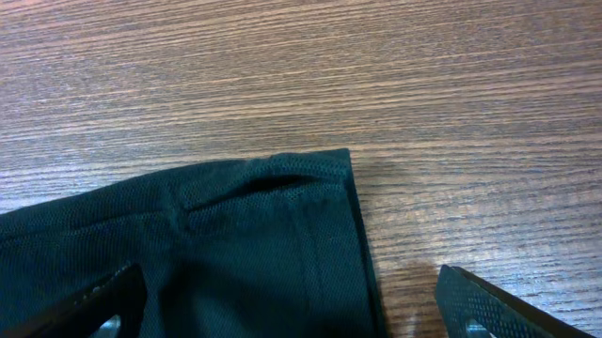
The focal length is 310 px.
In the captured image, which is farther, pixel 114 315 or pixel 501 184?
pixel 501 184

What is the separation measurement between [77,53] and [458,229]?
17.9 cm

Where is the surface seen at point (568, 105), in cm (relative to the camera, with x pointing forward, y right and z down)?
(11.5, 10.3, -2.4)

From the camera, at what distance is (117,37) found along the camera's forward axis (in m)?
0.142

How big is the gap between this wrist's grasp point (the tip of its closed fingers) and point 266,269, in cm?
1.5

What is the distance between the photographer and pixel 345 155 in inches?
4.49

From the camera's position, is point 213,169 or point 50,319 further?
point 213,169

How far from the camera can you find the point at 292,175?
0.365 ft

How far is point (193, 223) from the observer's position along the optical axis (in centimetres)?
11.0

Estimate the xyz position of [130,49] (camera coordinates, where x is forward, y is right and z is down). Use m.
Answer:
(0.139, -0.077, -0.055)

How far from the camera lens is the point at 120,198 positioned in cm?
11.3

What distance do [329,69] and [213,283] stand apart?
0.095 meters

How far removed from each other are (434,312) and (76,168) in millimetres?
144

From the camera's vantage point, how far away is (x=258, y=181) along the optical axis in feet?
0.365

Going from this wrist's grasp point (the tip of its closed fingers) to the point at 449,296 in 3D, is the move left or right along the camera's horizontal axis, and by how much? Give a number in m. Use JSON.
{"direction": "right", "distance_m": 0.044}

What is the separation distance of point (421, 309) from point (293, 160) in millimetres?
66

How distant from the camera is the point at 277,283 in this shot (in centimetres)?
10.5

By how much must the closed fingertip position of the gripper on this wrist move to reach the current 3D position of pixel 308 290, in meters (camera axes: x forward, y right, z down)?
(0.008, 0.004, 0.007)

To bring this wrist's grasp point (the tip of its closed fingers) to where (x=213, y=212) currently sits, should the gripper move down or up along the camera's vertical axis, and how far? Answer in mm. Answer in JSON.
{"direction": "up", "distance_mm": 19}

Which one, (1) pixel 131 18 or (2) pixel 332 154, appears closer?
(2) pixel 332 154

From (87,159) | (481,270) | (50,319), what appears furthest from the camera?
(87,159)

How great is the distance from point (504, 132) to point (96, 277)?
0.161 meters

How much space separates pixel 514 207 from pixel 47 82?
19.9 cm

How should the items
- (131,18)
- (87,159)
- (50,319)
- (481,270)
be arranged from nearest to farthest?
(50,319), (481,270), (87,159), (131,18)

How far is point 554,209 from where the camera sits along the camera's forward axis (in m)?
0.105

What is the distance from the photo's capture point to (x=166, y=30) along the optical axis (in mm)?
141

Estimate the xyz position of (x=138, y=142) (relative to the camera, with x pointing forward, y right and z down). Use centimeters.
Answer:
(12.4, -6.5, -1.1)
